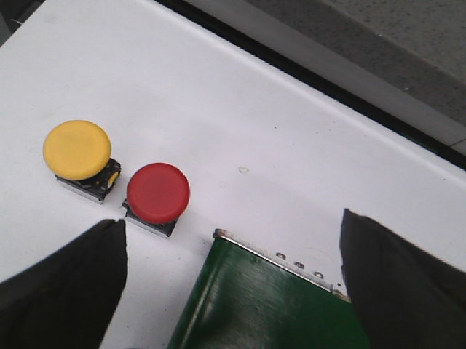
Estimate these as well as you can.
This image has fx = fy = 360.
To move the view from the red button located at (157,193) over to the yellow button located at (76,145), should the camera pan right or left? Left.
The arm must reach the red button located at (157,193), starting from the yellow button located at (76,145); which direction across the image is that, left or right? Right.
